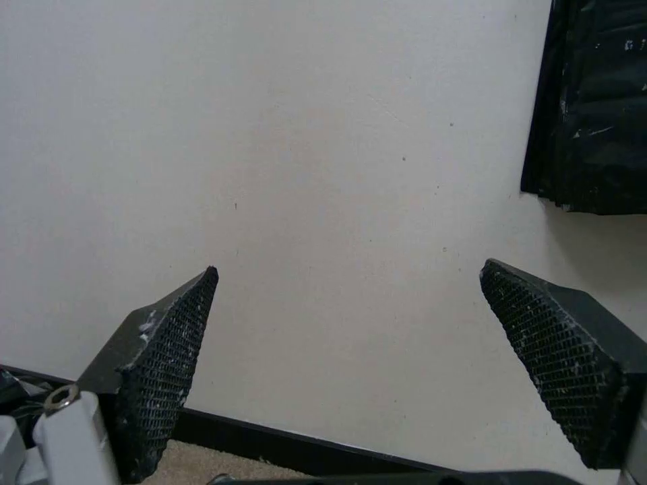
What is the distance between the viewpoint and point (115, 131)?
0.539 meters

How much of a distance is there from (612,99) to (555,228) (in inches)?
5.32

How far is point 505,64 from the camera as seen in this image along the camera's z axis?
1.426 feet

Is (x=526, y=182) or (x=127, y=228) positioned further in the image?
(x=127, y=228)

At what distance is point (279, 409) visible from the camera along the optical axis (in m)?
0.559

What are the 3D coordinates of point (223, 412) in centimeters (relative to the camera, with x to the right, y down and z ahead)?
(-17.5, 22.0, 57.5)

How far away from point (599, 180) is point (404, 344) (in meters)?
0.293

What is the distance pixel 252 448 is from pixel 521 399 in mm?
440

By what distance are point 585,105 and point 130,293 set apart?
0.705 metres

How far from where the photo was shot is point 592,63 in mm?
384

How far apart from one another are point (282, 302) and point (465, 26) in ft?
1.306

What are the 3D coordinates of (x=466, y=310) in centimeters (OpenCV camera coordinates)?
(21.3, 7.3, 48.9)

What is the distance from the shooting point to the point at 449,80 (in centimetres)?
44.9

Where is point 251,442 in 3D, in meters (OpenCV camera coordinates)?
(-0.125, 0.256, 0.566)

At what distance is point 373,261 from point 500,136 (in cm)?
21.9

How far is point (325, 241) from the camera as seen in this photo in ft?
1.668

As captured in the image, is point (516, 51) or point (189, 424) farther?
point (189, 424)

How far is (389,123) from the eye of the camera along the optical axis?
470mm

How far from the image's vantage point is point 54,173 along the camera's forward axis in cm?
56.7

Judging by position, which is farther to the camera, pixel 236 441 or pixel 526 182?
pixel 236 441

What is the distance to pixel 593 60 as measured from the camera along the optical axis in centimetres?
38.5
